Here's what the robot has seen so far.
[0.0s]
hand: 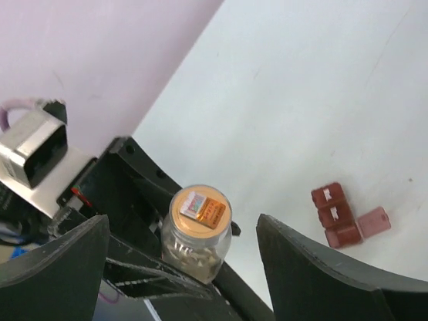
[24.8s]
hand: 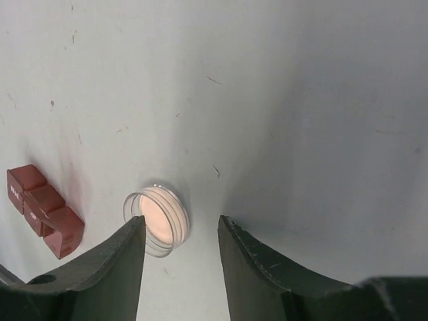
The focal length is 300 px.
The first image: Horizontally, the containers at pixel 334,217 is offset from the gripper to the right.
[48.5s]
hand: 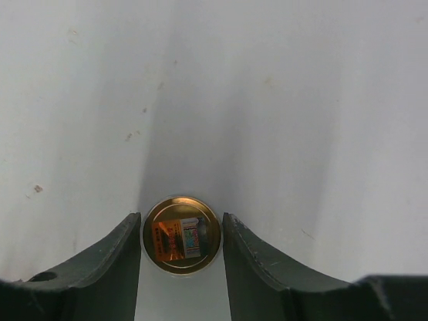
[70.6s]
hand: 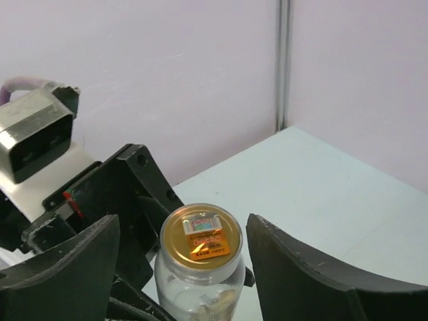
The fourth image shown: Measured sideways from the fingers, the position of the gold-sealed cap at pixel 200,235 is 1 cm to the right.
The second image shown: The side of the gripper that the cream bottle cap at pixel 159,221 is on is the left.
